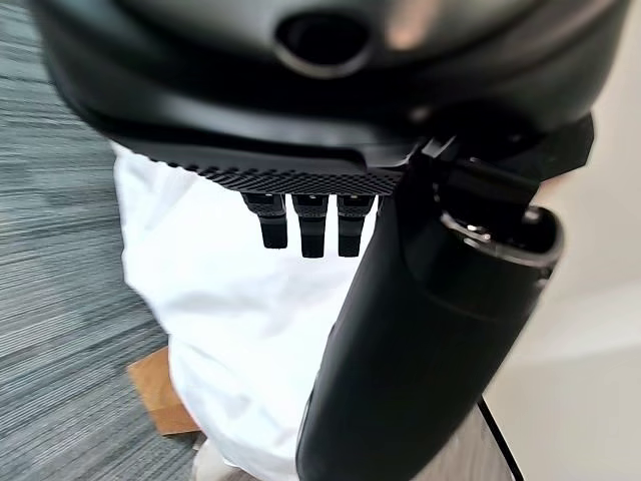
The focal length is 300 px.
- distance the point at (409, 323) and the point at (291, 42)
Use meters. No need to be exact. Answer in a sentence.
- The Euclidean distance from the point at (409, 323) to the point at (291, 42) measures 0.05 m.
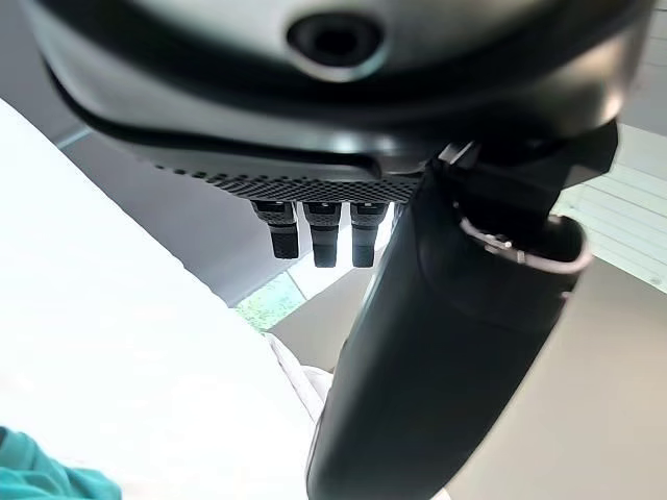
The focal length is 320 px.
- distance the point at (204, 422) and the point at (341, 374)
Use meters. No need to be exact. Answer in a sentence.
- The Euclidean distance from the point at (204, 422) to the point at (341, 374) measures 0.41 m.
